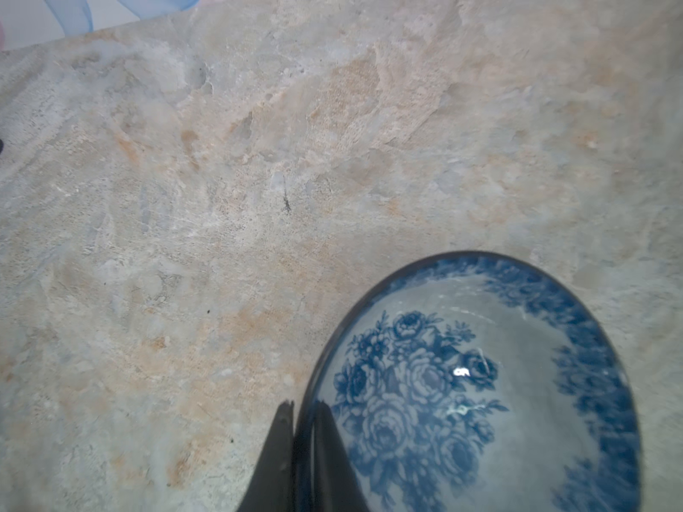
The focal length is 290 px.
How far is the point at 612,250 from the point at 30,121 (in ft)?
1.230

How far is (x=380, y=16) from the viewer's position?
0.203m

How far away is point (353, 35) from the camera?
199 millimetres

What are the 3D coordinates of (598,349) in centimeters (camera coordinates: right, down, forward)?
(8.9, 3.1, 11.4)

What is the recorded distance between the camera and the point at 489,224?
0.173m

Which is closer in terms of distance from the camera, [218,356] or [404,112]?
[218,356]

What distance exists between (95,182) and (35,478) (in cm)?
16.4

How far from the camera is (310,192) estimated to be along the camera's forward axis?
174 millimetres

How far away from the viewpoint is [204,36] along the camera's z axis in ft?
0.646

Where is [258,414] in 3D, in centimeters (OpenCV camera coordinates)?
(-4.4, 7.8, 14.6)

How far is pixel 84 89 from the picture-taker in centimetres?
18.5

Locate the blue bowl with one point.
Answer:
(468, 389)

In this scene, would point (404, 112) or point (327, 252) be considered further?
point (404, 112)

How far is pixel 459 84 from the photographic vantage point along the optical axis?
192mm

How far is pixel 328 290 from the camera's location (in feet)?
0.529

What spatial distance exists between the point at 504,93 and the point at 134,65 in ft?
0.822

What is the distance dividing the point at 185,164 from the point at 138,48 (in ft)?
0.334
